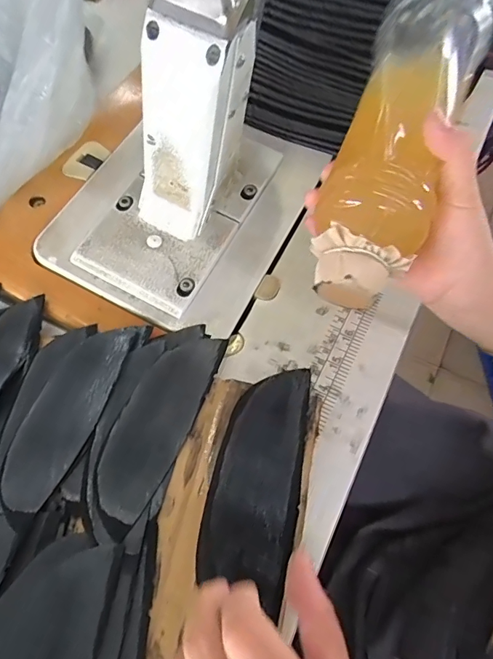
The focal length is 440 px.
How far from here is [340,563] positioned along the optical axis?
41.6 centimetres

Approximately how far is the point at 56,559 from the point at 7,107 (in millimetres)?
349

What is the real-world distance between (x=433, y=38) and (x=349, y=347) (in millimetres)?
202

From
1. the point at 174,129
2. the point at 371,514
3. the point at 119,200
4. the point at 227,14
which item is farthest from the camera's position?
the point at 371,514

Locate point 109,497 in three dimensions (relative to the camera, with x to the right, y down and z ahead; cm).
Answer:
(-8.7, 10.6, 26.9)

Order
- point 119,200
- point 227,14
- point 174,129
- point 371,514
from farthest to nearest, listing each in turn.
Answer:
point 371,514, point 119,200, point 174,129, point 227,14

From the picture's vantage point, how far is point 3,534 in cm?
24.8

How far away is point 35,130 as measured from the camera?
351 millimetres

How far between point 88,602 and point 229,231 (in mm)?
281

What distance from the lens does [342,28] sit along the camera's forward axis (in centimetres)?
36.5

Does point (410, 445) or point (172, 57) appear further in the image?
point (410, 445)

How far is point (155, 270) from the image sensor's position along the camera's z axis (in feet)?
1.125

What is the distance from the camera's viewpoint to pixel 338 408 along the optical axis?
0.317 meters

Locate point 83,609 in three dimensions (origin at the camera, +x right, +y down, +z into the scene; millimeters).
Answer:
(-92, 157, 236)

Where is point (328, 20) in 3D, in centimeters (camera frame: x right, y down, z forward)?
(6.1, -24.0, 36.4)

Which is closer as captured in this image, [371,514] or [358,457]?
[358,457]

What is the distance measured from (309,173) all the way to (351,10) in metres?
0.124

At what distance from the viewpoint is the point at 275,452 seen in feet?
0.913

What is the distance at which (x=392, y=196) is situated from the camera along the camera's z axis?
262mm

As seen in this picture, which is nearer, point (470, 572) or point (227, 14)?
point (227, 14)

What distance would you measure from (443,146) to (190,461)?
0.789ft

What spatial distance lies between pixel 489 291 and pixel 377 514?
23.4 centimetres

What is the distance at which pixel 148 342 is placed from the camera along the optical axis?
1.054ft
